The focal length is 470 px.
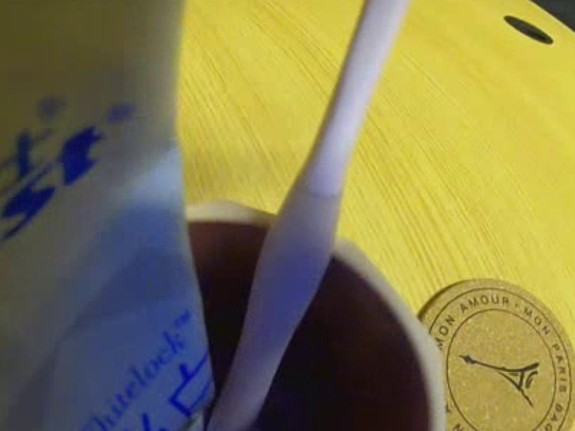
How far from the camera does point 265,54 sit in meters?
0.277

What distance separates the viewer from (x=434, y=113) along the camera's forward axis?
0.274 meters

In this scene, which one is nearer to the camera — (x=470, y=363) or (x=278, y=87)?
(x=470, y=363)

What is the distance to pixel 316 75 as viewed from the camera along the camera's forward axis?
27.0cm

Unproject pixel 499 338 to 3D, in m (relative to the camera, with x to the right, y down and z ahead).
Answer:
(0.099, 0.055, 0.190)

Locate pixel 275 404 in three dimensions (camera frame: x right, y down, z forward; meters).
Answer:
(-0.002, 0.059, 0.119)

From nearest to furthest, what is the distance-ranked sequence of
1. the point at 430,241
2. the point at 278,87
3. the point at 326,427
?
the point at 326,427 < the point at 430,241 < the point at 278,87

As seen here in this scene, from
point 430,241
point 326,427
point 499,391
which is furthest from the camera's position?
point 430,241

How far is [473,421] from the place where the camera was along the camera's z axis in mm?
165

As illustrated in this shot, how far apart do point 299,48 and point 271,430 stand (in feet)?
0.846

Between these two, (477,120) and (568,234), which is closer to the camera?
(568,234)

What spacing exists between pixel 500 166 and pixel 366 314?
0.209 metres

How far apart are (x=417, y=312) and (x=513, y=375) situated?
58 millimetres

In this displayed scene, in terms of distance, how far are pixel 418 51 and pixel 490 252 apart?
188 millimetres

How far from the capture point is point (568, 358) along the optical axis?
190mm

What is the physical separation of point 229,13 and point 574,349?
31.1 cm

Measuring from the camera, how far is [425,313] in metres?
0.189

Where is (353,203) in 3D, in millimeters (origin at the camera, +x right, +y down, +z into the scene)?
(31, -7, 217)

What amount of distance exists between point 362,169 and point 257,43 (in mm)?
124

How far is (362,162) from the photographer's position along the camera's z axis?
0.766 ft

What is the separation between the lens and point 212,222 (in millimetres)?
88

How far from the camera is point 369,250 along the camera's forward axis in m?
0.203

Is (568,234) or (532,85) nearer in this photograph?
(568,234)
